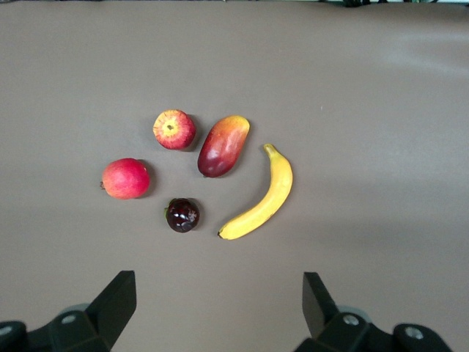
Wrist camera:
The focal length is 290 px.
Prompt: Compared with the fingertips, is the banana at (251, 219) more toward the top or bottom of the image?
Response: top

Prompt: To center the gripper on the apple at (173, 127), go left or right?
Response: left

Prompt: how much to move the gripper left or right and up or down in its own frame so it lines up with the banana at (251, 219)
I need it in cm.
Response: right: 3.6; down: 3.9

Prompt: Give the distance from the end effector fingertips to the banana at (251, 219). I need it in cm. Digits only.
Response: 34.0

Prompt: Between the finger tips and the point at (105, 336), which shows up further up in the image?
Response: the finger tips

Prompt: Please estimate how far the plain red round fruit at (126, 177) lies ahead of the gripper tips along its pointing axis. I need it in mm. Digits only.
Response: 326

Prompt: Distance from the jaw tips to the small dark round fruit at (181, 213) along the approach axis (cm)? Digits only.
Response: 32.9

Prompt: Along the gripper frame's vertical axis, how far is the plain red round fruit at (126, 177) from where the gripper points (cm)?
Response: up: 3.6

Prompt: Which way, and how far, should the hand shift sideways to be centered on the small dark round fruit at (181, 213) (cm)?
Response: left: 8.7

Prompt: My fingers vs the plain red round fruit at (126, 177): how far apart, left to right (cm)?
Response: left: 18.0

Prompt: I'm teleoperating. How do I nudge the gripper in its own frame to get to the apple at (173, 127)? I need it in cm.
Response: left: 9.6; up: 12.0; forward: 32.1

